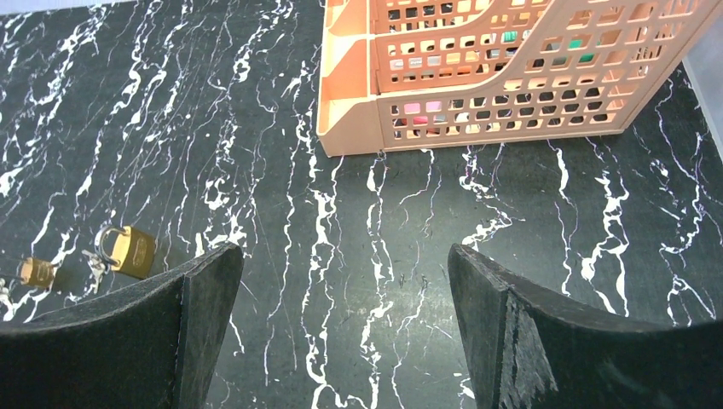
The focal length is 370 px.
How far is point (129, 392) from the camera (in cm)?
7.6
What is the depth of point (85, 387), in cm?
6.4
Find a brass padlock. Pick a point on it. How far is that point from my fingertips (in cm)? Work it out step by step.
Where the fingertips would meet: pixel (342, 252), depth ≈ 14.9 cm
Brass padlock: pixel (129, 259), depth ≈ 37.7 cm
Forward = object depth − fingertip depth = 37.7 − 14.9 = 22.8 cm
Right of the fingertips ≈ -23.2 cm
Down from the fingertips ≈ 3.5 cm
Distance = √(forward² + right² + down²) = √(22.8² + (-23.2)² + 3.5²) = 32.7 cm
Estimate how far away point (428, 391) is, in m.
0.315
